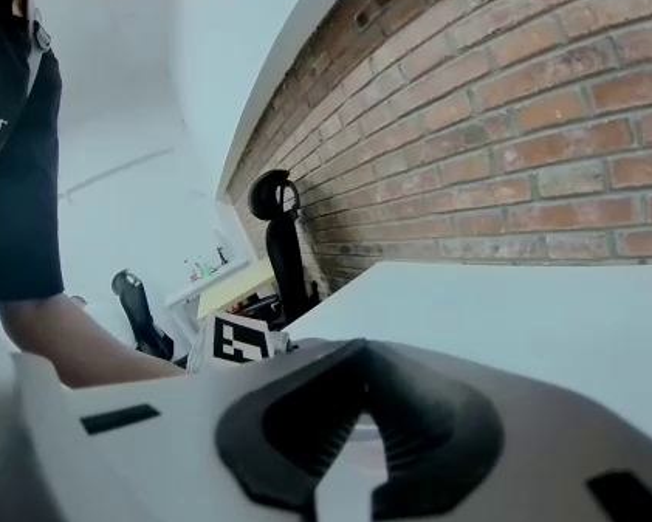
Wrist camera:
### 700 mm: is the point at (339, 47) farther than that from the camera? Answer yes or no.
no

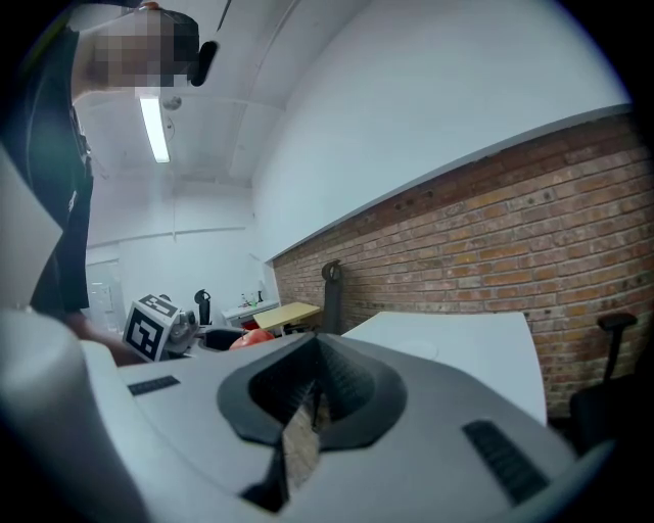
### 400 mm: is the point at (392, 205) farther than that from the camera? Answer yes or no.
yes

